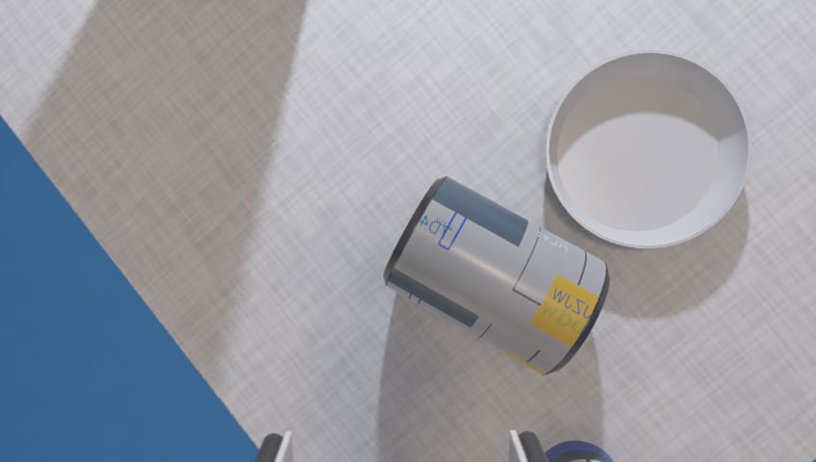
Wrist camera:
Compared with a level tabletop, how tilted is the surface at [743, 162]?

About 80 degrees

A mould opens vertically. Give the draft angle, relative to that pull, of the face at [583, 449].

About 1 degree

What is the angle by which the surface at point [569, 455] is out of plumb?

About 0 degrees

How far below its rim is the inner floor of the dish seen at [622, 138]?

About 2.0 cm

